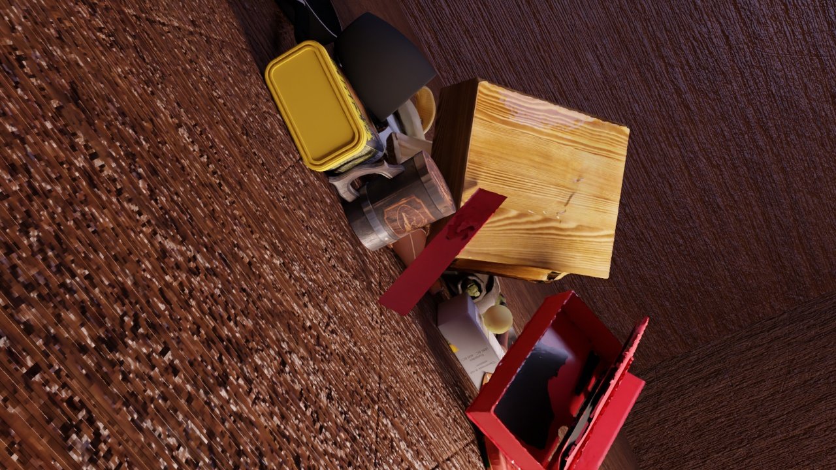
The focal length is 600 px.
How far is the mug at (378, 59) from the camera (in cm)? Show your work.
Edge pixels: (348, 25), (409, 99)
Physical size ≈ 11.0 cm
Size in pixels = √((409 − 348)² + (99 − 25)²) = 96 px
Distance = focal length × physical size / size in pixels = 600 × 11.0 / 96 = 68.8 cm
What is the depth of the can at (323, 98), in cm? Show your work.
Edge pixels: (292, 48), (352, 168)
Physical size ≈ 15.1 cm
Size in pixels = √((352 − 292)² + (168 − 48)²) = 134 px
Distance = focal length × physical size / size in pixels = 600 × 15.1 / 134 = 67.6 cm
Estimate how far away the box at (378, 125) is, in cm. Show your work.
Edge pixels: (335, 59), (388, 153)
Physical size ≈ 18.5 cm
Size in pixels = √((388 − 335)² + (153 − 59)²) = 108 px
Distance = focal length × physical size / size in pixels = 600 × 18.5 / 108 = 102.8 cm
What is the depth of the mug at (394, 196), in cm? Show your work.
Edge pixels: (350, 227), (443, 178)
Physical size ≈ 12.0 cm
Size in pixels = √((443 − 350)² + (227 − 178)²) = 105 px
Distance = focal length × physical size / size in pixels = 600 × 12.0 / 105 = 68.6 cm
